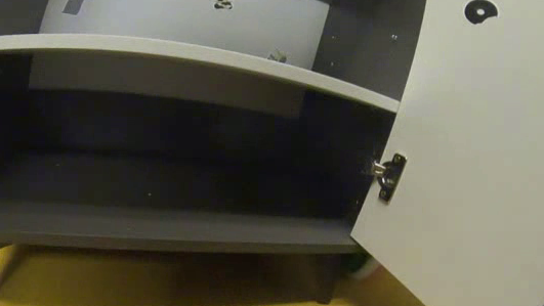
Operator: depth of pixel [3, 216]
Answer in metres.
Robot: That's 0.238 m.
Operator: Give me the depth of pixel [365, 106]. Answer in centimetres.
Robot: About 43.9 cm from the camera.
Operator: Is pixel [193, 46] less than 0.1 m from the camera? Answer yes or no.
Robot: no
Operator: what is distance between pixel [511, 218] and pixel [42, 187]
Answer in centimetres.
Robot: I get 48.2 cm.
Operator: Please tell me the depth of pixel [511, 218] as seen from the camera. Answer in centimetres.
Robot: Maybe 22.0 cm.
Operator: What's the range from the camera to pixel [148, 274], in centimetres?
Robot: Its depth is about 38.0 cm.
